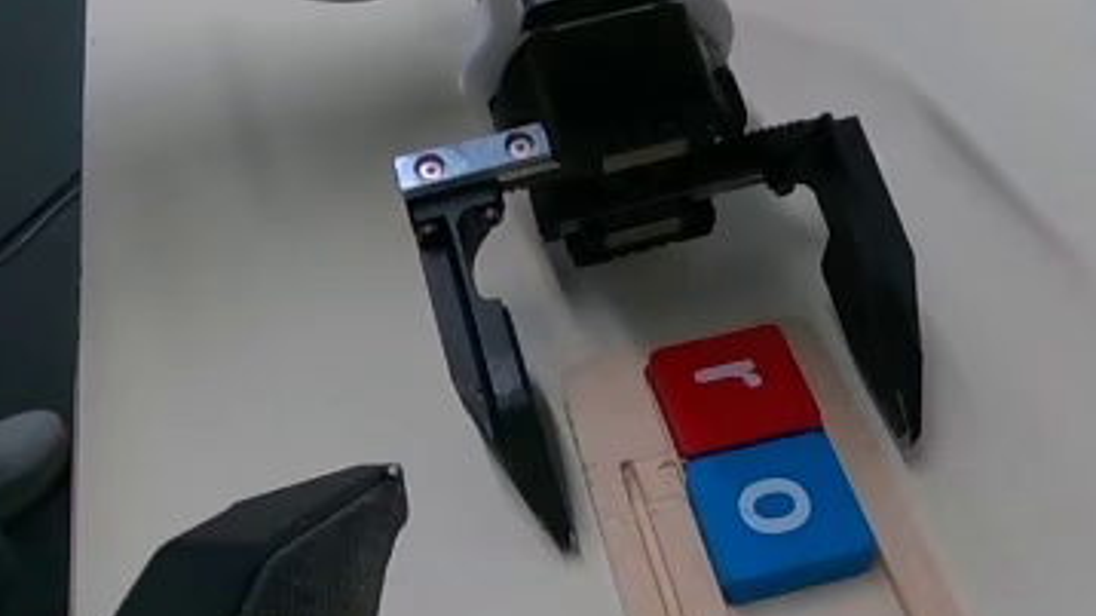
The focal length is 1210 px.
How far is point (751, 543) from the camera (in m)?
0.240
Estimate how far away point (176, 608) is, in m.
0.070
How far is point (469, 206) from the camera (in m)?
0.261
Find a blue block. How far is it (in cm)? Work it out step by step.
Location: (779, 513)
Edge pixels: (705, 535), (854, 497)
Size in pixels = √((854 − 705)² + (535 − 497)²) = 154 px
Actual size ≈ 3.1 cm
Depth = focal length × actual size ÷ size in pixels = 1210 × 3.1 ÷ 154 = 24.4 cm
